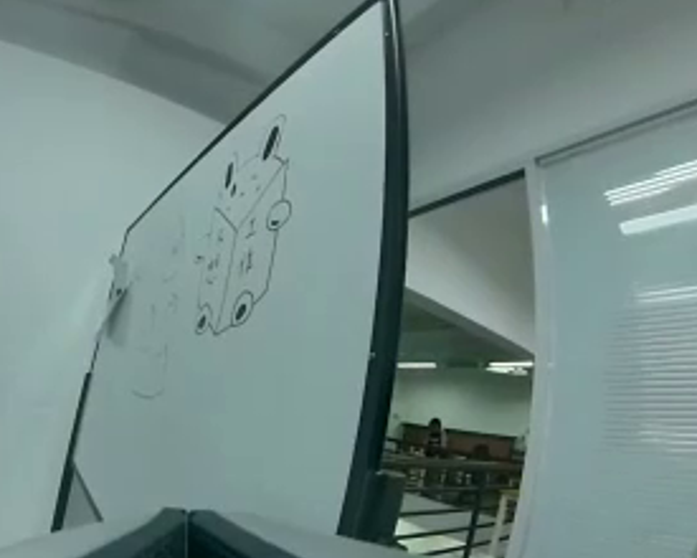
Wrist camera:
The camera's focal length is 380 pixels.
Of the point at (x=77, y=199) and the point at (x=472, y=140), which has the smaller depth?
point at (x=77, y=199)

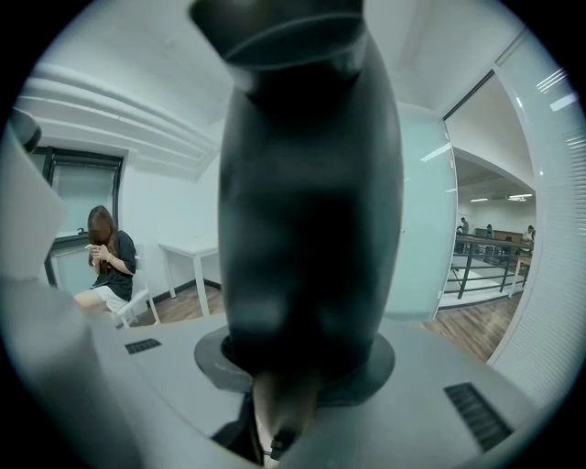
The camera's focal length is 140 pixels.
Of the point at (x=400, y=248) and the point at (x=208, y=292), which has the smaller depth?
point at (x=400, y=248)

